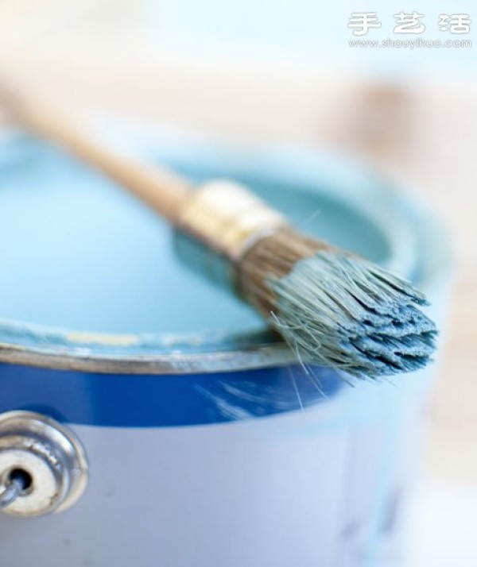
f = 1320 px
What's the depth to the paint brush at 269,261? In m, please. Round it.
~0.39 m
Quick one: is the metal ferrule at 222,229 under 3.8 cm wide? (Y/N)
Y
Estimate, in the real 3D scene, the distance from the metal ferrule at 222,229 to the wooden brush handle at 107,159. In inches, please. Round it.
~3 in
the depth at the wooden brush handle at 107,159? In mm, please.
~468 mm
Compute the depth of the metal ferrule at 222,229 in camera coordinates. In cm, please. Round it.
~41 cm
